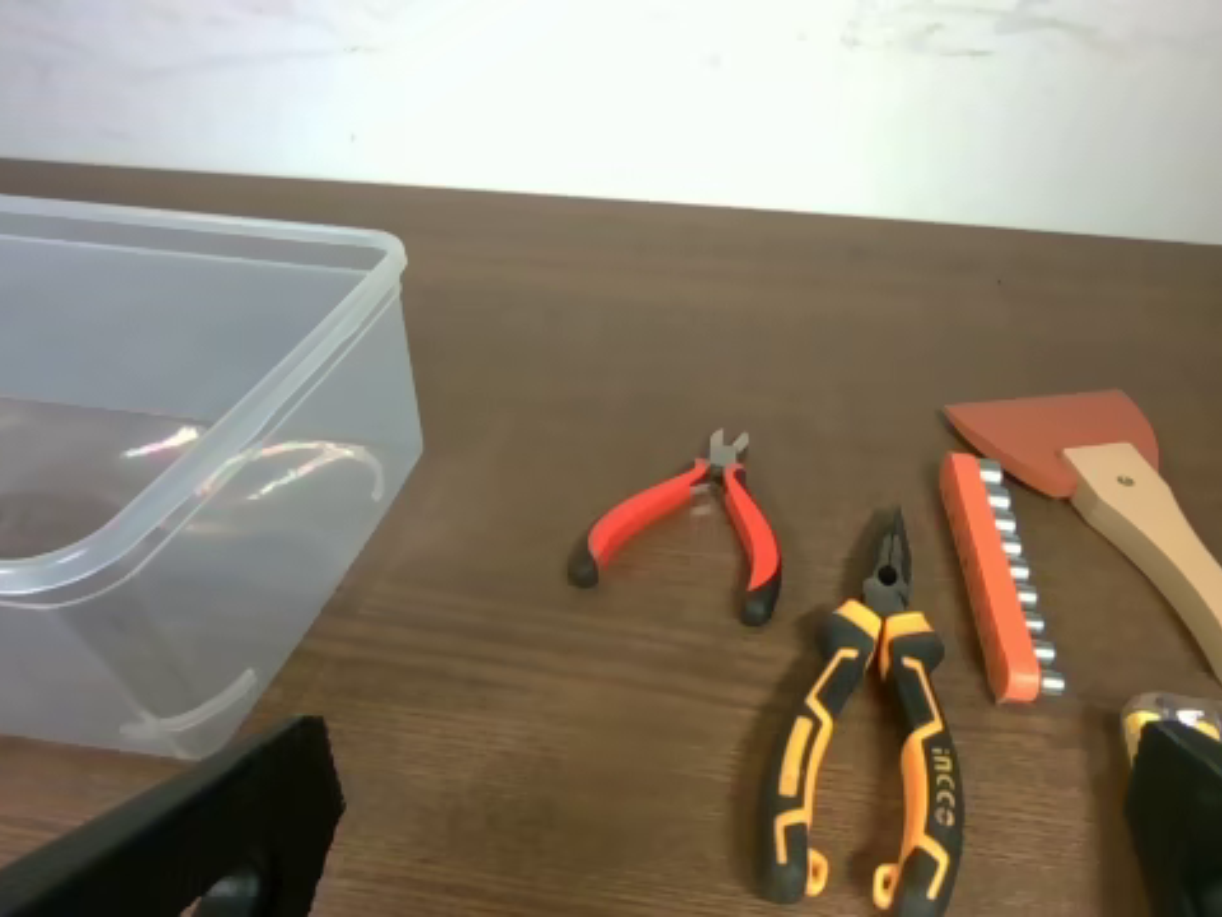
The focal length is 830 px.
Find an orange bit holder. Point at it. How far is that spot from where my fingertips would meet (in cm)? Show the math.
Where the fingertips would meet: at (721, 759), depth ≈ 9.5 cm
Orange bit holder: at (1006, 582), depth ≈ 30.3 cm
Ahead = object depth − fingertip depth = 30.3 − 9.5 = 20.8 cm
Right of the fingertips ≈ 10.4 cm
Down from the fingertips ≈ 1.2 cm
Total distance = √(ahead² + right² + down²) = √(20.8² + 10.4² + 1.2²) = 23.3 cm
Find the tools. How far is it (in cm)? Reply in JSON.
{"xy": [795, 829], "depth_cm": 22.4}
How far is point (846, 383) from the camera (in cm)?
43.2
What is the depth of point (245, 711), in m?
0.268
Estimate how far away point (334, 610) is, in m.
0.304
